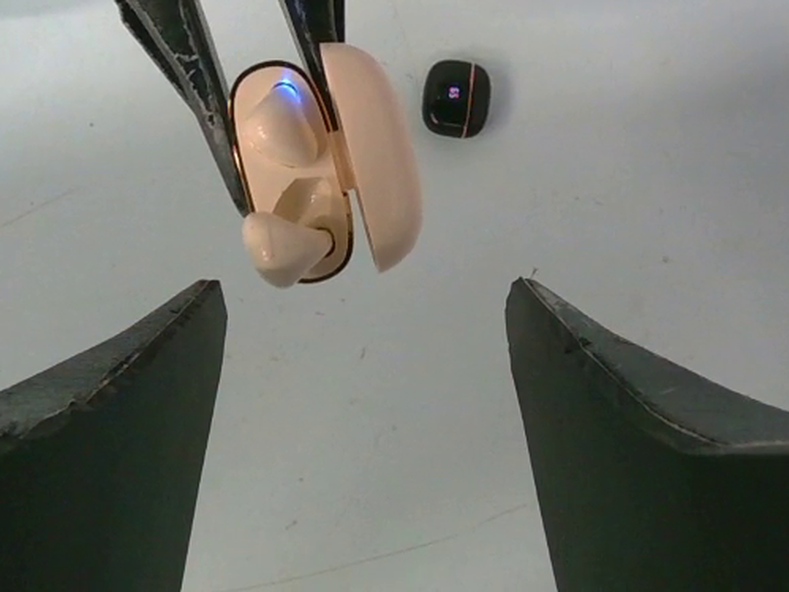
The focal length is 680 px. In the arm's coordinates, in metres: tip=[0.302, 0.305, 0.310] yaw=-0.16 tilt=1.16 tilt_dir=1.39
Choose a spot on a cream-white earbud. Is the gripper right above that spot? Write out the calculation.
Cream-white earbud: at (286, 244)
Spot straight below the gripper: (337, 364)
Gap right in the image ≈ -0.017 m
Gap up in the image ≈ 0.010 m
Image right, in the arm's axes = (cos(yaw), sin(yaw)) = (cos(-0.16), sin(-0.16)) = (0.987, -0.159)
Image up, in the arm's axes = (-sin(yaw), cos(yaw)) = (0.159, 0.987)
Move = gap right * image right + gap up * image up = -0.017 * (0.987, -0.159) + 0.010 * (0.159, 0.987) = (-0.015, 0.013) m
Target = tip + move = (0.302, 0.305) + (-0.015, 0.013) = (0.287, 0.318) m
Distance to move = sqrt((-0.015)^2 + 0.013^2) = 0.01985 m
Lined up (within 0.02 m)? 0.01985 < 0.02, so yes
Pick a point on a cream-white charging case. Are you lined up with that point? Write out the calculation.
Cream-white charging case: at (323, 148)
Spot straight below the gripper: (337, 364)
Gap right in the image ≈ -0.009 m
Gap up in the image ≈ 0.033 m
Image right, in the arm's axes = (cos(yaw), sin(yaw)) = (cos(-0.16), sin(-0.16)) = (0.987, -0.159)
Image up, in the arm's axes = (-sin(yaw), cos(yaw)) = (0.159, 0.987)
Move = gap right * image right + gap up * image up = -0.009 * (0.987, -0.159) + 0.033 * (0.159, 0.987) = (-0.004, 0.034) m
Target = tip + move = (0.302, 0.305) + (-0.004, 0.034) = (0.298, 0.339) m
Distance to move = sqrt((-0.004)^2 + 0.034^2) = 0.034 m
Lined up (within 0.02 m)? 0.034 >= 0.02, so no
